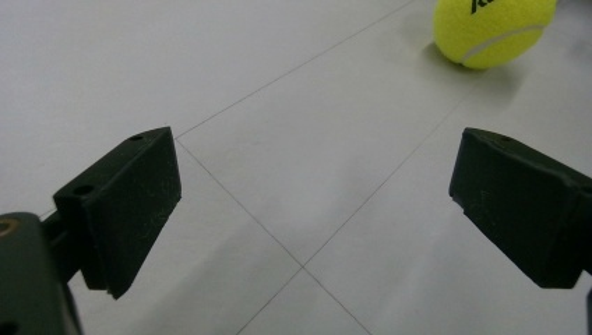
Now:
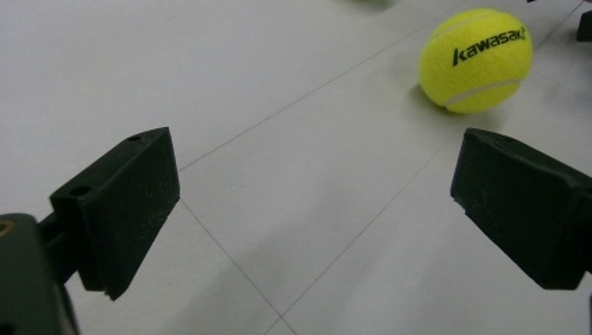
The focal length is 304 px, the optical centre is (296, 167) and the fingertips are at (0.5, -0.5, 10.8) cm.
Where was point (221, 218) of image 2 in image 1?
[235, 173]
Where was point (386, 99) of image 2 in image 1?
[399, 57]
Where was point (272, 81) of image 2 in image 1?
[280, 44]
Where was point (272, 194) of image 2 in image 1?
[287, 150]
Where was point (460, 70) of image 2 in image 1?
[479, 17]
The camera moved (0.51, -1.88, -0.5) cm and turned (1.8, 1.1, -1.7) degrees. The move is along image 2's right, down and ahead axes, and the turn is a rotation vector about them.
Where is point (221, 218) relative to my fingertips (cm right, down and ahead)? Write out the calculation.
Match in image 1: (235, 173)
Lens distortion: small
Corrected for the turn = (235, 173) rotated by (-1.8, -1.1, 1.7) degrees = (229, 181)
Shift in y = 181 − 218 = -37 px
Pixels from centre = 181 − 167 = 14 px
Depth = (focal length × move down − pixels from centre × move ahead) / shift = (304 × (-1.88) − 14 × (-0.5)) / (-37) = (-571.52 − (-7)) / (-37) = -564.52 / (-37) = 15.3 cm
Right of the camera = (x − centre x) × depth / focal length = (221 − 296) × 15.3 / 304 = -3.8 cm
Down from the camera = (y − centre y) × depth / focal length = (218 − 167) × 15.3 / 304 = 2.6 cm
Offset = (right, down, depth) − fingertips = (-3.8, 2.6, 15.3) − (0.5, -0.5, 10.8) = (-4.3, 3.1, 4.5) cm
Would closing now pinch that exact spot? no
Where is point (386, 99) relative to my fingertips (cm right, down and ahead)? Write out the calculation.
Match in image 1: (399, 57)
Lens distortion: small
Corrected for the turn = (399, 57) rotated by (-1.8, -1.1, 1.7) degrees = (395, 71)
Shift in y = 71 − 99 = -28 px
Pixels from centre = 71 − 167 = -96 px
Depth = (focal length × move down − pixels from centre × move ahead) / shift = (304 × (-1.88) − (-96) × (-0.5)) / (-28) = (-571.52 − 48) / (-28) = -619.52 / (-28) = 22.1 cm
Right of the camera = (x − centre x) × depth / focal length = (386 − 296) × 22.1 / 304 = 6.5 cm
Down from the camera = (y − centre y) × depth / focal length = (99 − 167) × 22.1 / 304 = -4.9 cm
Offset = (right, down, depth) − fingertips = (6.5, -4.9, 22.1) − (0.5, -0.5, 10.8) = (6.0, -4.4, 11.3) cm
Would closing now pinch that exact spot? no
